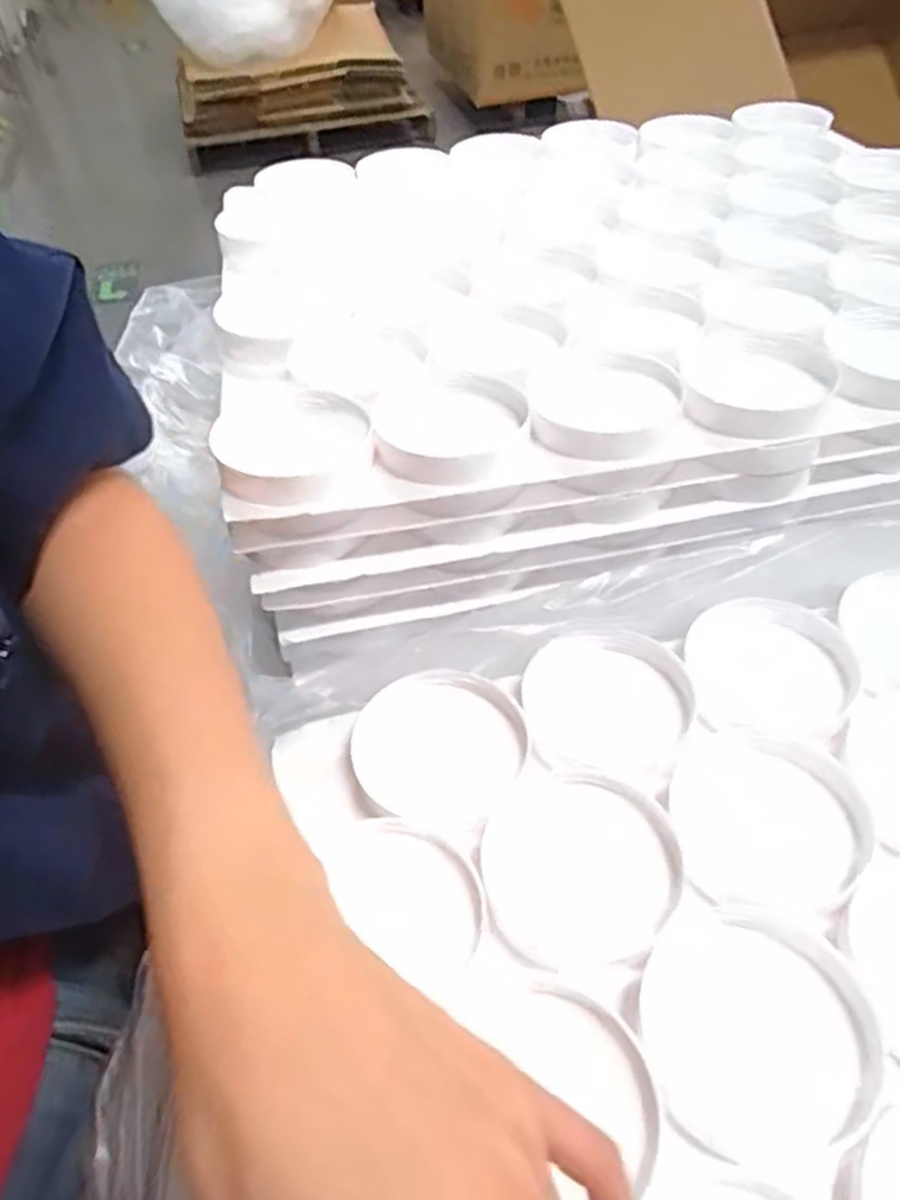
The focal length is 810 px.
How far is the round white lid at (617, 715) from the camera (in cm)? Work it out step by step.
Endpoints: (521, 709), (695, 709)
Actual span ≈ 8.0 cm
Span in pixels = 695 - 521 = 174 px
Depth = focal length · actual span / span in pixels = 810 · 8.0 / 174 = 37.2 cm
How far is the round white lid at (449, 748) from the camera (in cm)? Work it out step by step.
Endpoints: (348, 754), (527, 754)
Actual span ≈ 8.0 cm
Span in pixels = 527 - 348 = 179 px
Depth = focal length · actual span / span in pixels = 810 · 8.0 / 179 = 36.2 cm
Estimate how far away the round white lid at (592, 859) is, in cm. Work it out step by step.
Endpoints: (480, 871), (681, 871)
Actual span ≈ 8.0 cm
Span in pixels = 681 - 480 = 201 px
Depth = focal length · actual span / span in pixels = 810 · 8.0 / 201 = 32.2 cm
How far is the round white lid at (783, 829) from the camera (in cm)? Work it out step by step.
Endpoints: (674, 829), (873, 829)
Actual span ≈ 8.1 cm
Span in pixels = 873 - 674 = 199 px
Depth = focal length · actual span / span in pixels = 810 · 8.1 / 199 = 33.0 cm
